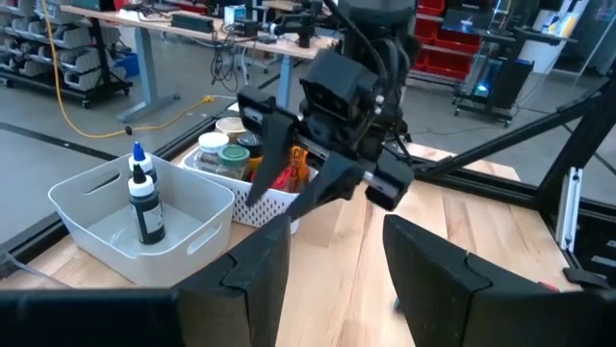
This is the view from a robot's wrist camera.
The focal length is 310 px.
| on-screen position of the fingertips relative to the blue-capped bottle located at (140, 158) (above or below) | below |
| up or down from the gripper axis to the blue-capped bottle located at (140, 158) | down |
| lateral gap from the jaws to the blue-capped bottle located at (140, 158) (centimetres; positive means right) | -23.7 |
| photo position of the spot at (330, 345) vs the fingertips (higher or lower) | lower |
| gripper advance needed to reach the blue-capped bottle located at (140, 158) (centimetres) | 29.6 |
